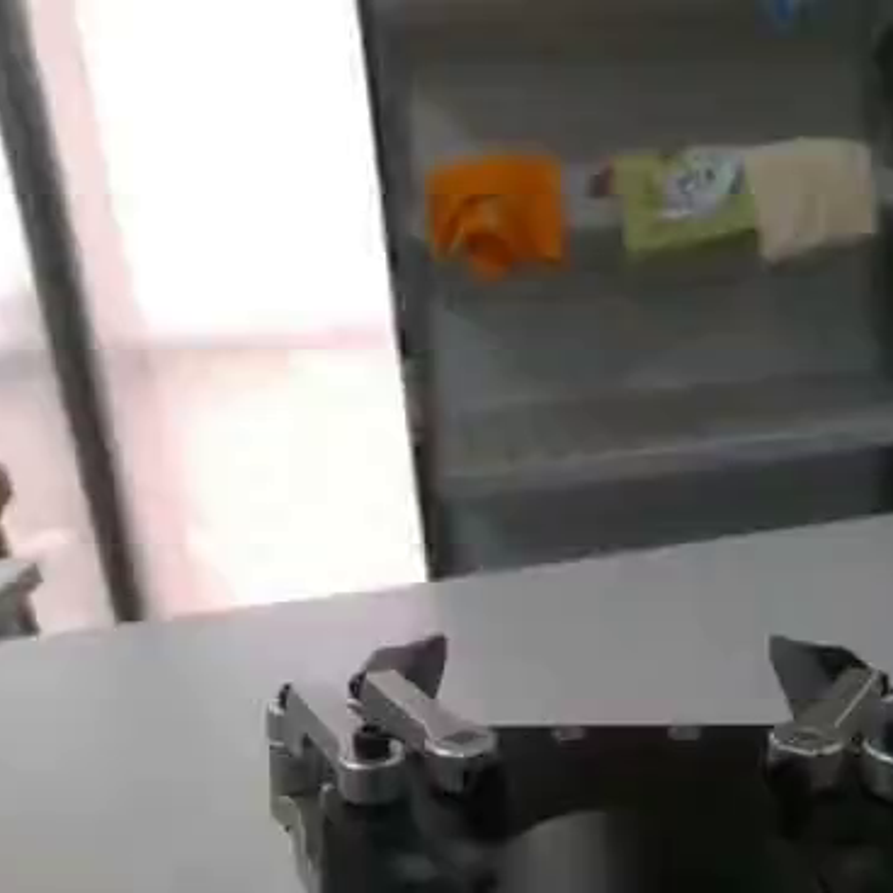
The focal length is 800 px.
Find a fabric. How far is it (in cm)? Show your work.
Location: (498, 202)
Edges: (429, 220), (563, 213)
Apparent size = √((563 − 429)² + (220 − 213)²) = 134 px
Real size ≈ 18.0 cm
Distance from the camera = focal length × real size ÷ apparent size = 800 × 18.0 ÷ 134 = 107.5 cm
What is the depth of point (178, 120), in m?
1.54
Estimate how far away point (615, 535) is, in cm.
158.7
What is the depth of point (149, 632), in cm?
57.7
